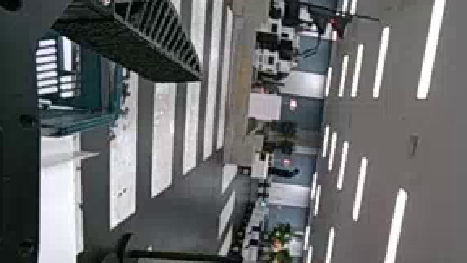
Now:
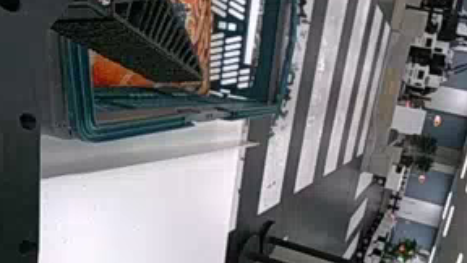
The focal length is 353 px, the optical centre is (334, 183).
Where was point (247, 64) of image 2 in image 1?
[67, 70]
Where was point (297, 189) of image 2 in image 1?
[155, 193]
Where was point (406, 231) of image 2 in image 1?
[279, 216]
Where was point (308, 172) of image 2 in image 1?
[165, 173]
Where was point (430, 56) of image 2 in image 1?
[277, 41]
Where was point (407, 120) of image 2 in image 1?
[264, 107]
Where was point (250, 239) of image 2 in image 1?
[106, 258]
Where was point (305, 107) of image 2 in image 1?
[149, 103]
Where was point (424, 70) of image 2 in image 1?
[273, 56]
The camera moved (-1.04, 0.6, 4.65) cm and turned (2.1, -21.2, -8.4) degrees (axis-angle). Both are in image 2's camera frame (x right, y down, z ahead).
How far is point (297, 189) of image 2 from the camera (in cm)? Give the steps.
In image 1: (155, 193)
Lens distortion: small
With the camera's turn undone = (155, 193) rotated by (-2.1, 21.2, 8.4) degrees = (298, 190)
Parallax in x = 298 − 297 = 1 px, too small to triangulate
Depth by eye ≈ 354.6 cm
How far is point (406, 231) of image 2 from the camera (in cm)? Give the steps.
In image 1: (279, 216)
Lens distortion: small
With the camera's turn undone = (279, 216) rotated by (-2.1, 21.2, 8.4) degrees = (405, 231)
Parallax in x = 405 − 406 = -1 px, too small to triangulate
Depth by eye ≈ 1549.0 cm
